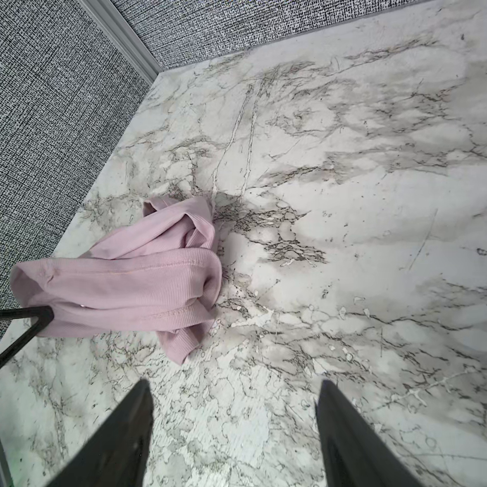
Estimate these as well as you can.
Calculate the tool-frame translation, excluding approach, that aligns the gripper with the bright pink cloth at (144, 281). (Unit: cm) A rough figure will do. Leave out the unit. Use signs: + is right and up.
[-9, -8]
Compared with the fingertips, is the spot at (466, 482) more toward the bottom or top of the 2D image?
bottom
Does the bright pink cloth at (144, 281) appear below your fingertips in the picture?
no
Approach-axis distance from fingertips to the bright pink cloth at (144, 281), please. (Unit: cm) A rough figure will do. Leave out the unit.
18
